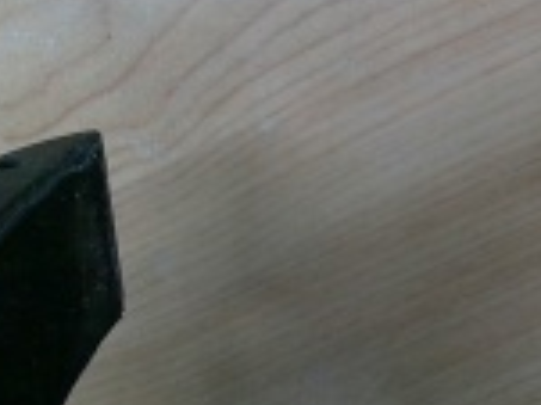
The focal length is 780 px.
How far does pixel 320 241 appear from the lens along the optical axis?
116mm

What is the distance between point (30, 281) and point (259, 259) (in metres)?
0.046

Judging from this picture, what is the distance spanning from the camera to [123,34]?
0.116 m

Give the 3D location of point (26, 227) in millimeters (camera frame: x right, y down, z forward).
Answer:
(-22, 2, 78)

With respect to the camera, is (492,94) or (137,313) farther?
(137,313)

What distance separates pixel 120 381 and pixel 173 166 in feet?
0.118

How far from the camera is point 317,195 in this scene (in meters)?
0.114

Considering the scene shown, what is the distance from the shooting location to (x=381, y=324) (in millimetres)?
117

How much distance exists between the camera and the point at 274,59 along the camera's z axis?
11.1cm

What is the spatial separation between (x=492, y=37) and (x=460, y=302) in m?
0.039

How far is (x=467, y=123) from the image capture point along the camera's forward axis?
10.6cm

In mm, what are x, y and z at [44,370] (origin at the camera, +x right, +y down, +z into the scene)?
(-21, 16, 82)

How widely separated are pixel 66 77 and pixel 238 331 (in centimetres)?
4.5

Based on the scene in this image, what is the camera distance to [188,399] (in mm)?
128

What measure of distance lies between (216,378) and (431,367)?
3.3 centimetres

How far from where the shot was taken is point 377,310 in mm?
116

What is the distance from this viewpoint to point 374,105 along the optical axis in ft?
0.358

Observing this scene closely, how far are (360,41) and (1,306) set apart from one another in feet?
0.190

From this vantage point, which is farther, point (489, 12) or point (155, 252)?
point (155, 252)

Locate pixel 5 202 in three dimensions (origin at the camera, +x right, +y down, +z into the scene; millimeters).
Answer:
(-24, 0, 77)
